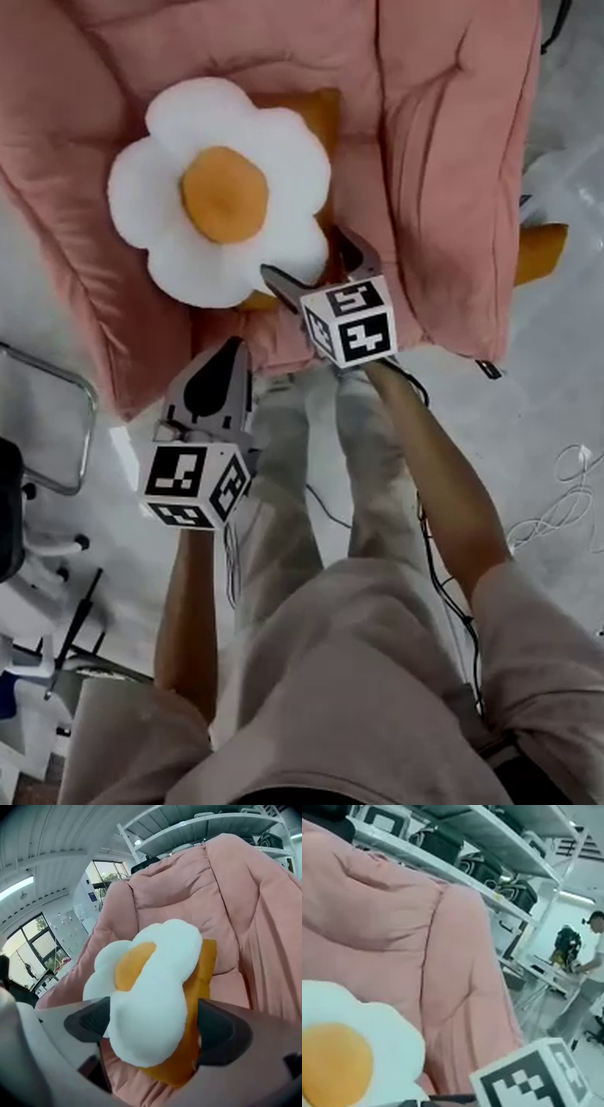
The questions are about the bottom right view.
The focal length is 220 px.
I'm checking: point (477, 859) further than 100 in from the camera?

No

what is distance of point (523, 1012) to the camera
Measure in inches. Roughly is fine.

Approximately 92 in

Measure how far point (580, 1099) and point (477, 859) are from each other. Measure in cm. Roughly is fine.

Approximately 167 cm

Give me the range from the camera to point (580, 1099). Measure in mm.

Approximately 129 mm

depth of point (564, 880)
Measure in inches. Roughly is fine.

Approximately 72 in

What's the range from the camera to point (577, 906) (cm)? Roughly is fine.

Approximately 518 cm

